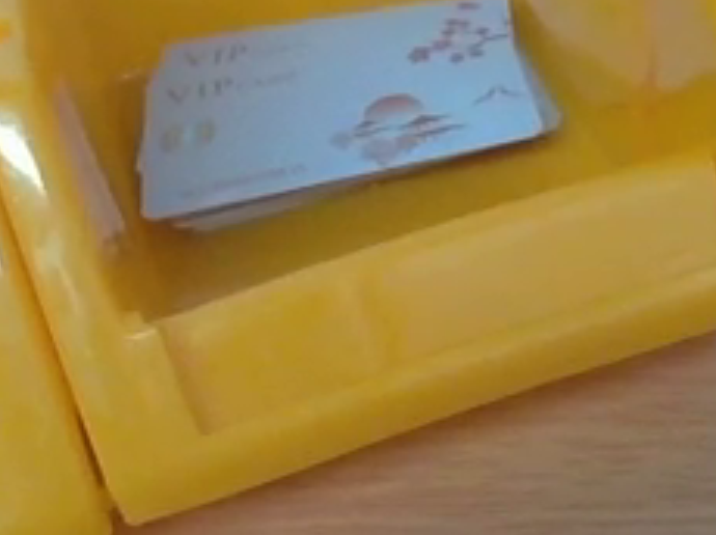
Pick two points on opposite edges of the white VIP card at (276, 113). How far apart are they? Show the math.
Physical size ≈ 8.8 cm
Edges: (141, 149), (518, 50)
Size in the image = sqrt((518 - 141)^2 + (149 - 50)^2) = 390 px
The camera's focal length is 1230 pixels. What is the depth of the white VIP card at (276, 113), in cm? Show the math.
Distance from the camera = focal length * physical size / size in the image = 1230 * 8.8 / 390 = 27.8 cm
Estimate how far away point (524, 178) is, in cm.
25.8
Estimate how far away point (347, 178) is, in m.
0.26
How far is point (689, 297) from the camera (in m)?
0.19
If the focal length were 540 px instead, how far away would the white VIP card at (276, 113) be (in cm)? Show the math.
Distance from the camera = focal length * physical size / size in the image = 540 * 8.8 / 390 = 12.2 cm
